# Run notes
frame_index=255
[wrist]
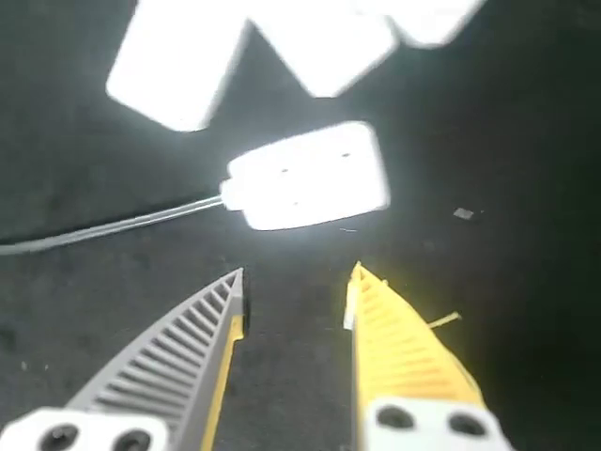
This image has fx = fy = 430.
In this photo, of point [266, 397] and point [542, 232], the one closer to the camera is point [542, 232].
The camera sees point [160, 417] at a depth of 3.0 in.
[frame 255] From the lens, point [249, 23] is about 5.5 in away.
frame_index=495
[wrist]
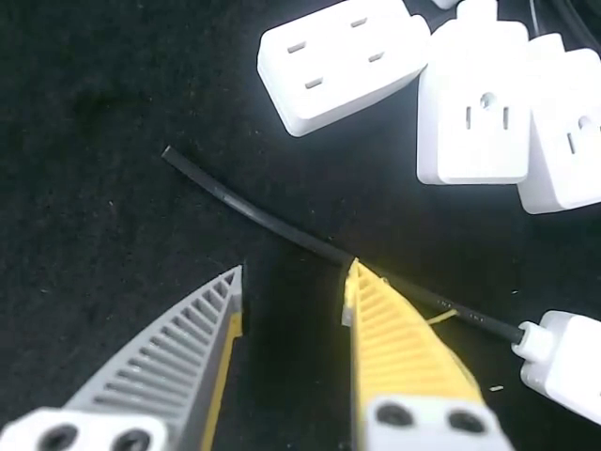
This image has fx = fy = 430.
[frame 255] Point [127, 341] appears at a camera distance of 7.5 in.
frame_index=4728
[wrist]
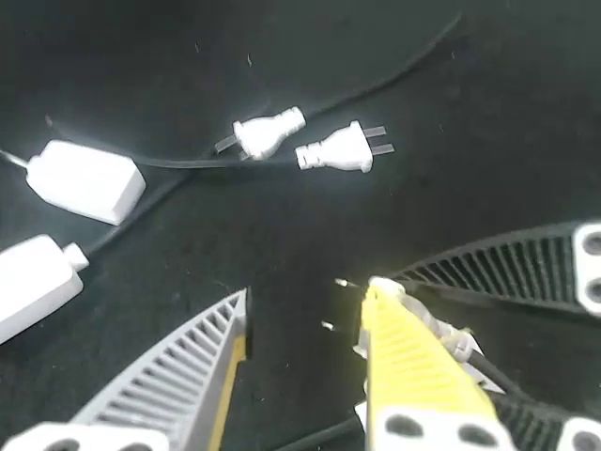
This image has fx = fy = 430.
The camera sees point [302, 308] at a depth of 7.7 in.
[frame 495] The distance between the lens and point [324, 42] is 5.0 in.
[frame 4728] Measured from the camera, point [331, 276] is 7.9 in away.
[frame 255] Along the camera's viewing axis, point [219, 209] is 6.7 in out.
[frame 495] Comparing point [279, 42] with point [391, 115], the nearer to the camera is point [279, 42].
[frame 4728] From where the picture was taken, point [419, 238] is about 8.2 in away.
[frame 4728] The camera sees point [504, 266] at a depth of 4.6 in.
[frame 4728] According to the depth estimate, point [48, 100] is 9.7 in from the camera.
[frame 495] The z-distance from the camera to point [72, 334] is 5.4 in.
